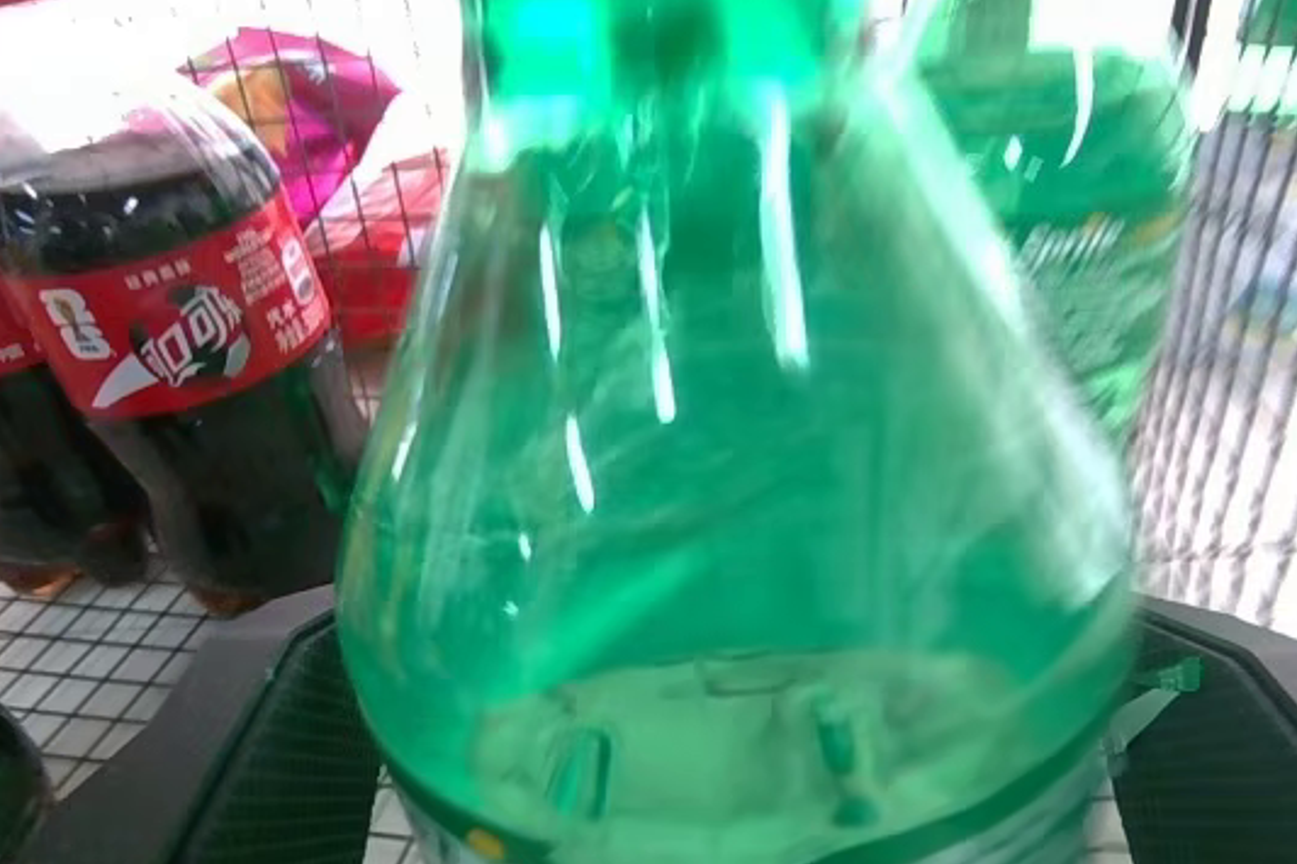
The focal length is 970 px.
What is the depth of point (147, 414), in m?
0.221
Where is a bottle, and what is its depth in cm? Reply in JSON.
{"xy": [144, 239], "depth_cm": 20.4}
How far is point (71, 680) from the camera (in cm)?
27.3
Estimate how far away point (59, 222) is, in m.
0.199
